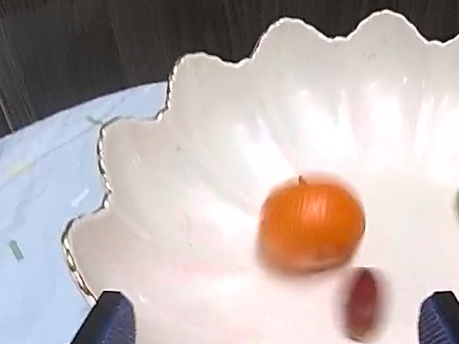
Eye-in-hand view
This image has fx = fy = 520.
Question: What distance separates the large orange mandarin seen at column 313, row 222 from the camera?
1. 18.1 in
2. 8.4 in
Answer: 2.

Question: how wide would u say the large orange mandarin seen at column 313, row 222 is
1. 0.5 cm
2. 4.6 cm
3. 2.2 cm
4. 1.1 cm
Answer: 2.

